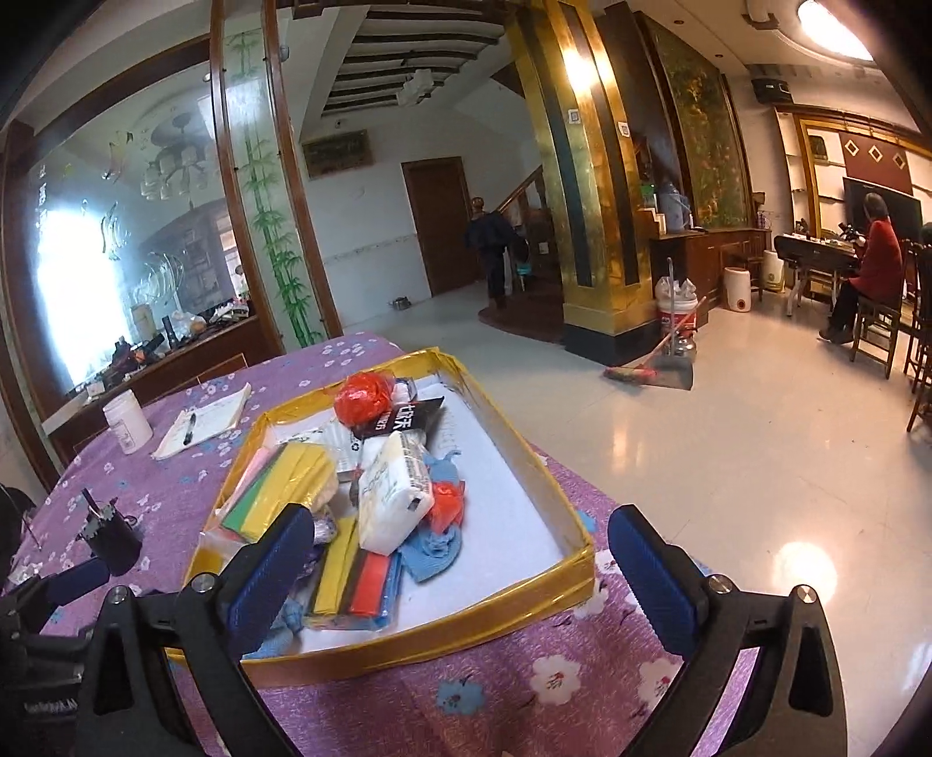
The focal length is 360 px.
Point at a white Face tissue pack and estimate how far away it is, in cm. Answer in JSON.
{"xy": [391, 501], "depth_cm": 17.2}
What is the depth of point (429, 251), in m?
4.729
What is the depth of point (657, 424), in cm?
146.6
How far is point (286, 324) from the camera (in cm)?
134.3
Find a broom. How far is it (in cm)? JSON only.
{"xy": [647, 361], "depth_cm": 179.8}
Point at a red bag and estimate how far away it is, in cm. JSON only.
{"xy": [362, 399], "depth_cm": 27.2}
